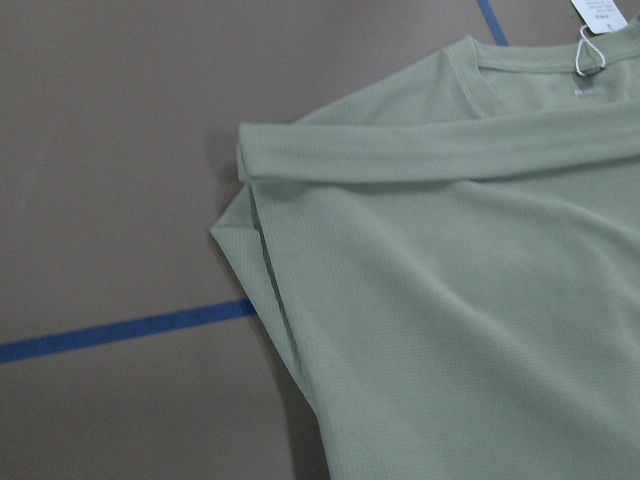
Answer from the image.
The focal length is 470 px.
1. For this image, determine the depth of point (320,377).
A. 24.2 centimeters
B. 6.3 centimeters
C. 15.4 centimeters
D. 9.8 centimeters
A.
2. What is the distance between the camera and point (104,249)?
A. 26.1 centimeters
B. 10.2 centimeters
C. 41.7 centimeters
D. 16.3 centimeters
A.
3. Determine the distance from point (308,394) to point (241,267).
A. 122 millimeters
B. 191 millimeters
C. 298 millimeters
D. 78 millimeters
D.
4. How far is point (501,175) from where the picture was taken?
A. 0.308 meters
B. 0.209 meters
A.
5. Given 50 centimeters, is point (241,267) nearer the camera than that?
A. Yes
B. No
A.
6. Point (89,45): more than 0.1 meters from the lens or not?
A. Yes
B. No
A.
